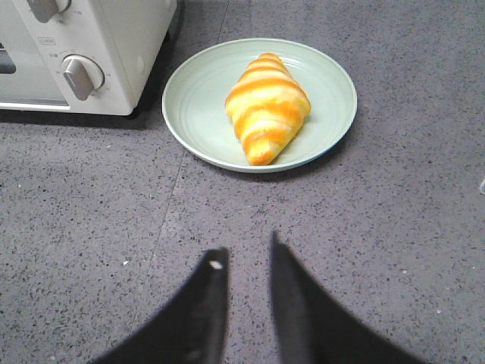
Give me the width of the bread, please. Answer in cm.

Just about 7.4 centimetres.

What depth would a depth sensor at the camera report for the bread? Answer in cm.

About 34.4 centimetres from the camera.

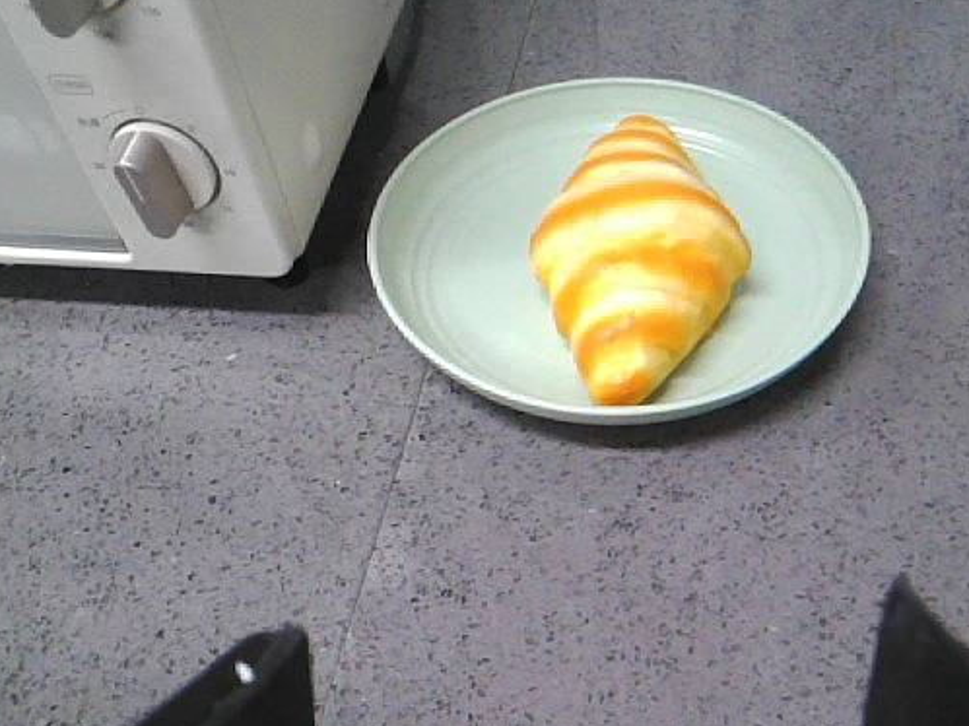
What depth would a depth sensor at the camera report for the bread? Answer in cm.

About 34.2 centimetres from the camera.

